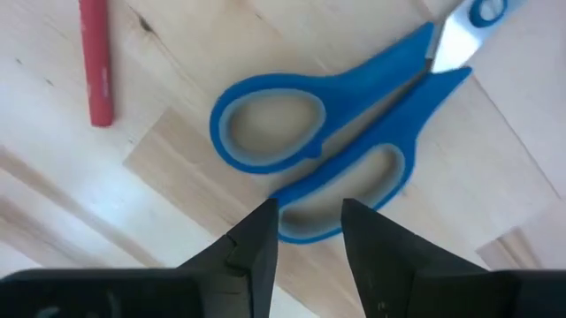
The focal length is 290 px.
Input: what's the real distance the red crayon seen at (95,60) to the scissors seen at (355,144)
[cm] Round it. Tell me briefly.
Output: About 11 centimetres.
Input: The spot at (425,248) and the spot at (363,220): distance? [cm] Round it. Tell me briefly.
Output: They're about 2 centimetres apart.
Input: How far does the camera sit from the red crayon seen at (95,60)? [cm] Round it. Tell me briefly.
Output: That's 11 centimetres.
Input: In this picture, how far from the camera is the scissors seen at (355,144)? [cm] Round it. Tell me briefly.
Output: 12 centimetres or so.
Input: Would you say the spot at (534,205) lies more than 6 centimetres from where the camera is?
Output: yes
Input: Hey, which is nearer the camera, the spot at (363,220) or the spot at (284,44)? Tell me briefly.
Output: That would be the spot at (363,220).
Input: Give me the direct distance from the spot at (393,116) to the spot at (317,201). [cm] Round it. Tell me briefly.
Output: About 5 centimetres apart.
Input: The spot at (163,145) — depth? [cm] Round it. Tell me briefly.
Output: Estimated at 13 centimetres.
